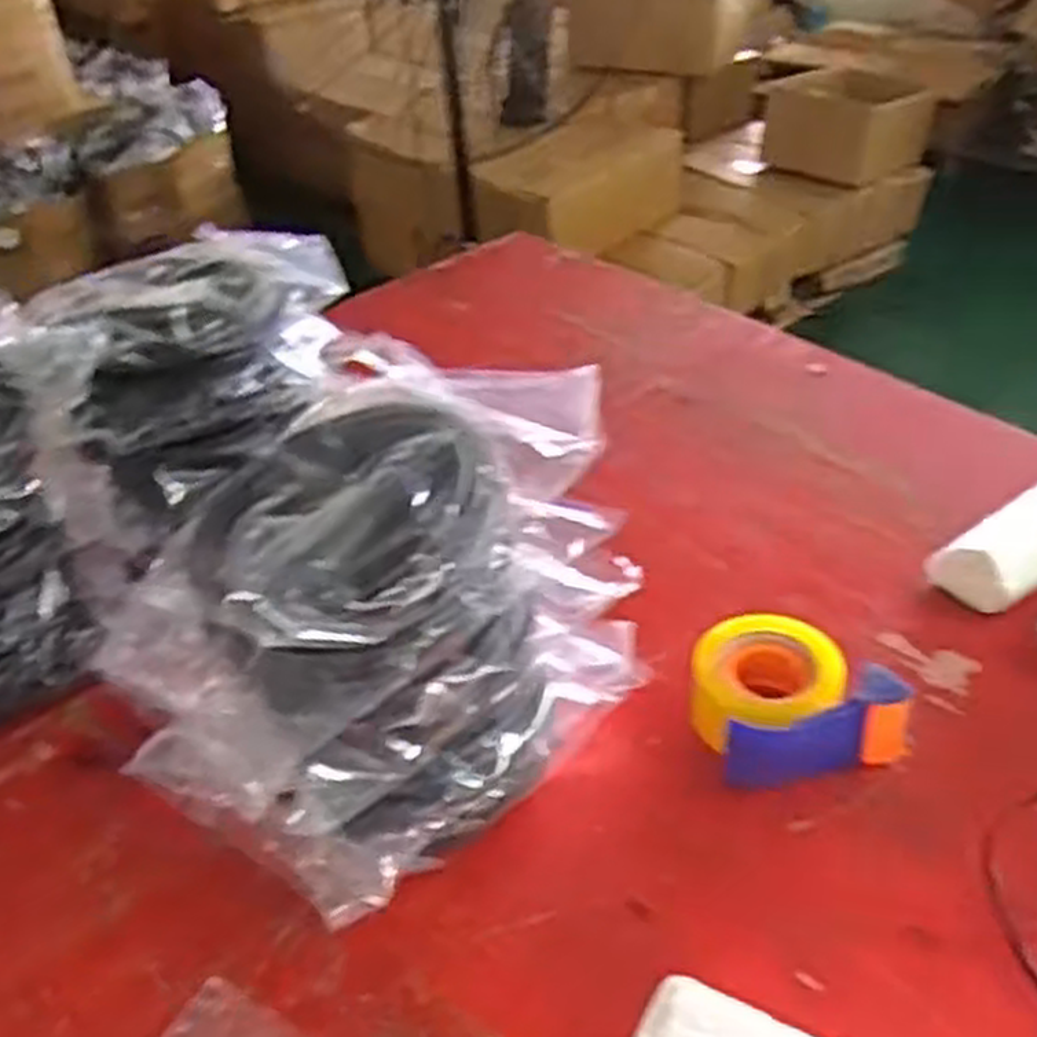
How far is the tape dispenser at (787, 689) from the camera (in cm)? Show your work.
Edge pixels: (690, 697), (913, 697)
Actual size ≈ 18.2 cm
Apparent size = 913 - 690 = 223 px
Focal length ≈ 1100 px
Depth = focal length · actual size / apparent size = 1100 · 18.2 / 223 = 89.8 cm
